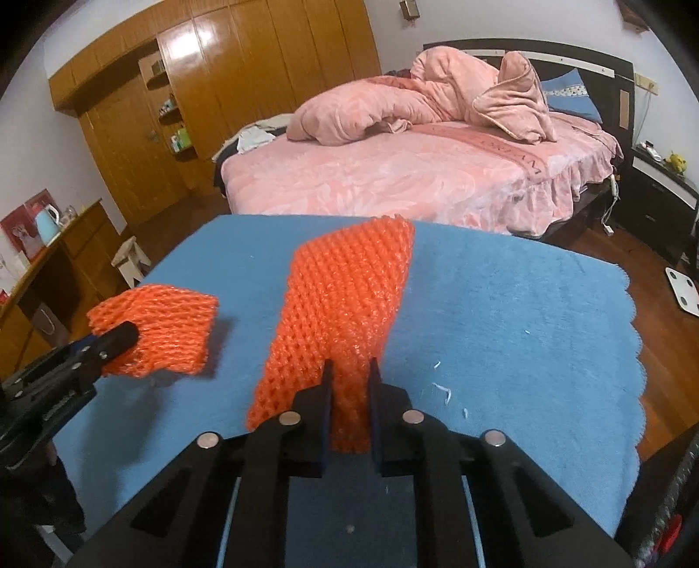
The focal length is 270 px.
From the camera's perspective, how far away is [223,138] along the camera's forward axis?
221.3cm

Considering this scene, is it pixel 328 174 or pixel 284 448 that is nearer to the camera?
pixel 284 448

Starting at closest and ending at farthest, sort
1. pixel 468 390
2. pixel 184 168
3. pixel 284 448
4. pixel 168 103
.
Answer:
pixel 284 448
pixel 468 390
pixel 168 103
pixel 184 168

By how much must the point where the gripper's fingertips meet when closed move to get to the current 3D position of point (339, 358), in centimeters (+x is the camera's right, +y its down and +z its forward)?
(-0.6, -0.8, -0.3)

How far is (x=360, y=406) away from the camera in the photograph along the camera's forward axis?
10.5 cm

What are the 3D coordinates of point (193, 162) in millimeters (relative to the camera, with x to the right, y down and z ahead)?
(-1728, -1503, 2321)

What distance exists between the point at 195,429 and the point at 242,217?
32.9cm

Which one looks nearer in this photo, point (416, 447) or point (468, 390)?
point (416, 447)

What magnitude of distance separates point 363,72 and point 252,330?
3.511m

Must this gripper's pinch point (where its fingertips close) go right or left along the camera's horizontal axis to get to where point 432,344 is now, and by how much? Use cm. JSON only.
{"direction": "right", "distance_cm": 5.1}

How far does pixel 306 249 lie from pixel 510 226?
569 mm

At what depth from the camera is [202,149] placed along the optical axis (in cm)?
217.7

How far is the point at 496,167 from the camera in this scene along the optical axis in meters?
0.487

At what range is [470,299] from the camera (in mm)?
182

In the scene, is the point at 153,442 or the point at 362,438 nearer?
the point at 362,438

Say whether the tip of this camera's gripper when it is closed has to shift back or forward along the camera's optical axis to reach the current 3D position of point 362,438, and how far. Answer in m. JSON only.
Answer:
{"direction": "back", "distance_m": 0.030}

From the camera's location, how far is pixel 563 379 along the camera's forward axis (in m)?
0.121

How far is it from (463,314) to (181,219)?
2778 mm

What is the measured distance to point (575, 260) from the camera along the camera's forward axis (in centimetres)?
18.2

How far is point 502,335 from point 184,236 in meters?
2.297

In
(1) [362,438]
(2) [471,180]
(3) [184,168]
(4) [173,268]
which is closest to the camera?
(1) [362,438]

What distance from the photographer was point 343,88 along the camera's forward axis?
70.2 cm

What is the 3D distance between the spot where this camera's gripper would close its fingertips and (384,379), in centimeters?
3.4

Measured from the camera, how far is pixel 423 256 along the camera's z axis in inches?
8.83

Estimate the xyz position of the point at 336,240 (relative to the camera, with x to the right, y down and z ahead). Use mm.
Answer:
(-9, -41, 187)

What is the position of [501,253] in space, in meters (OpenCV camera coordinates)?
(0.133, -0.040, 0.208)

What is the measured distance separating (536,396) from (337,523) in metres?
0.130
